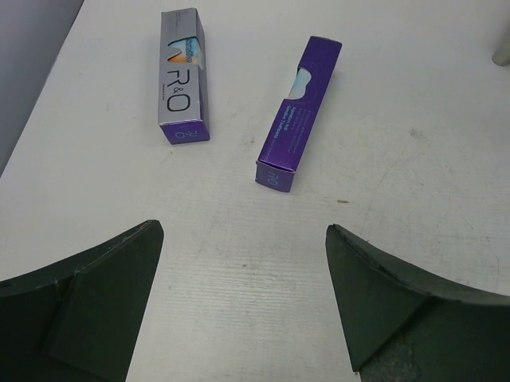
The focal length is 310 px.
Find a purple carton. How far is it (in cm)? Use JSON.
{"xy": [291, 129], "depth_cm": 31.5}
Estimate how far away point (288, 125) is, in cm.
31.7
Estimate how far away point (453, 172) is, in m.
0.34
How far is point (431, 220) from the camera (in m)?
0.32
